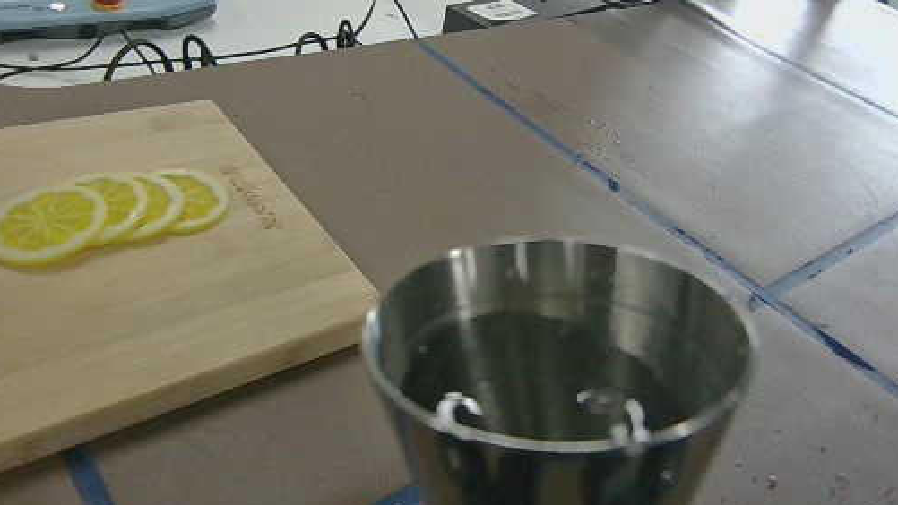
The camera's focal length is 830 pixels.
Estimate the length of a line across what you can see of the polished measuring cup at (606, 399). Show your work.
Real size: about 6.1 cm
Endpoints: (380, 399), (741, 399)
Apparent size = 741 - 380 = 361 px
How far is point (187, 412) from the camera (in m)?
0.375
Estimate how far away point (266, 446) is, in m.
0.368
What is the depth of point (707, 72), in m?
0.858
